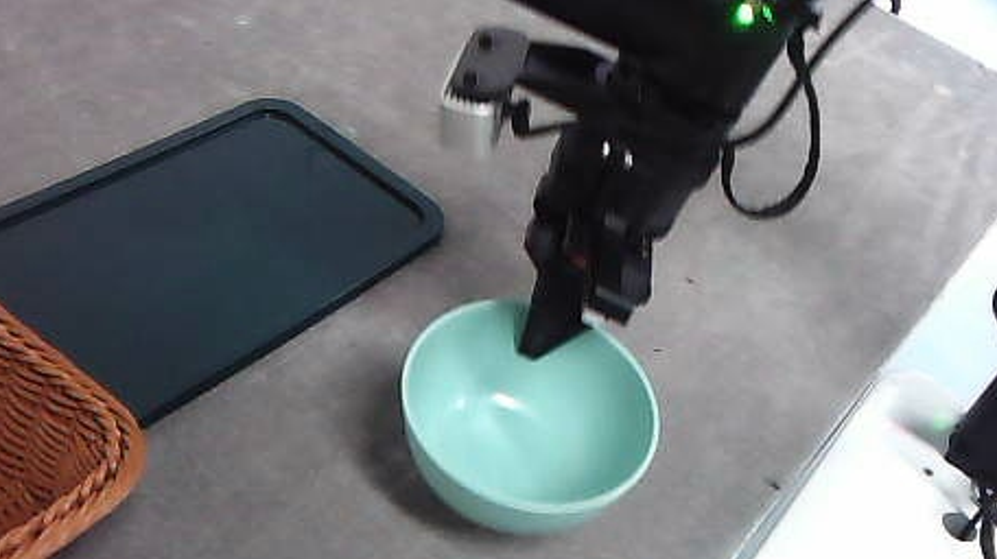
- Is the teal bowl's width bigger than 19cm?
Options: No | Yes
- No
- Work out how far the teal bowl is from the camera's viewpoint.
Options: 50cm | 85cm | 30cm | 143cm
- 50cm
- camera to the flat dark plate distance pls
Options: 56cm | 90cm | 146cm
- 56cm
